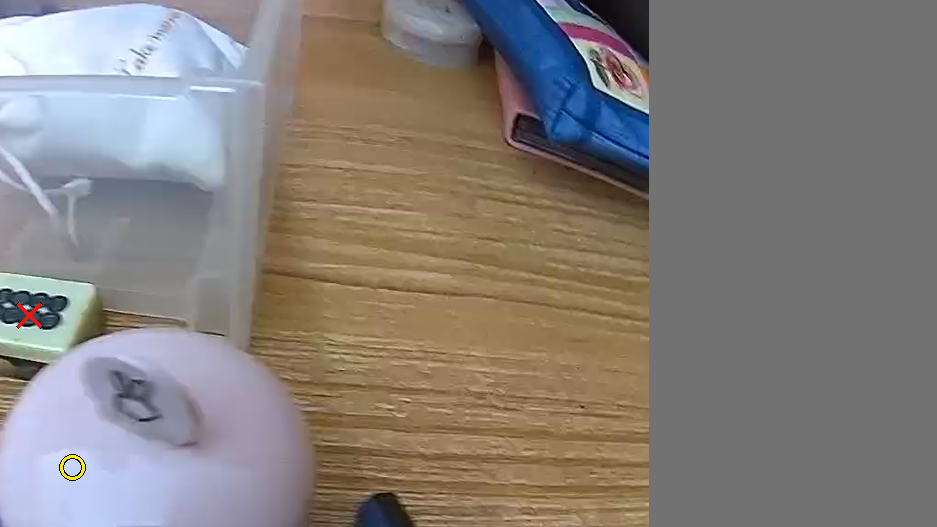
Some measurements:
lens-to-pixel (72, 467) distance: 3 inches
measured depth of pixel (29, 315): 5 inches
